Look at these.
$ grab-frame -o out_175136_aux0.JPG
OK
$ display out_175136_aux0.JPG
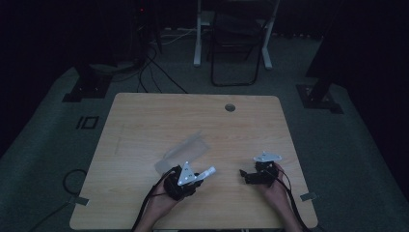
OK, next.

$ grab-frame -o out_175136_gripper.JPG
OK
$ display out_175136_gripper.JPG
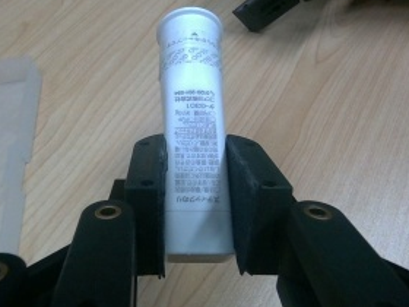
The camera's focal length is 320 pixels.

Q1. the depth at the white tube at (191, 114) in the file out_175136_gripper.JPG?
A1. 10.5 centimetres

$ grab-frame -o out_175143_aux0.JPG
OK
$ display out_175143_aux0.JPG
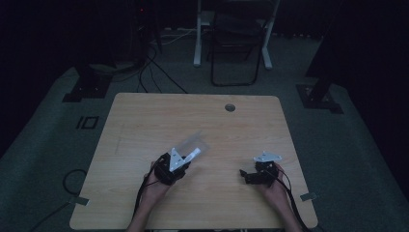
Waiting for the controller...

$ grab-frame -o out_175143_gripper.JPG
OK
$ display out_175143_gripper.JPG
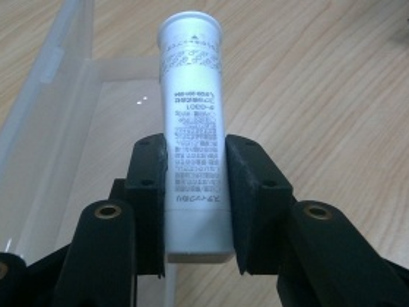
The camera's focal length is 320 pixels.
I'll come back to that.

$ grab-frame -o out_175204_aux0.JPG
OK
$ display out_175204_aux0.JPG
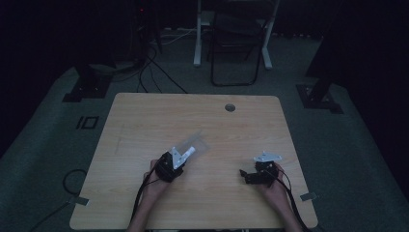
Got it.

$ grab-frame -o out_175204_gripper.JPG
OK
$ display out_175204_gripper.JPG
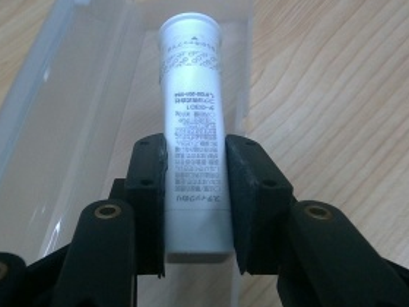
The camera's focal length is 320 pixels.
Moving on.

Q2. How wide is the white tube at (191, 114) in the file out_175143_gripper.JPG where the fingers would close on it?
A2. 2.0 centimetres

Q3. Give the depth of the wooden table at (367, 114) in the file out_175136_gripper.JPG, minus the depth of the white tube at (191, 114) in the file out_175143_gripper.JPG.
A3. 8.7 centimetres

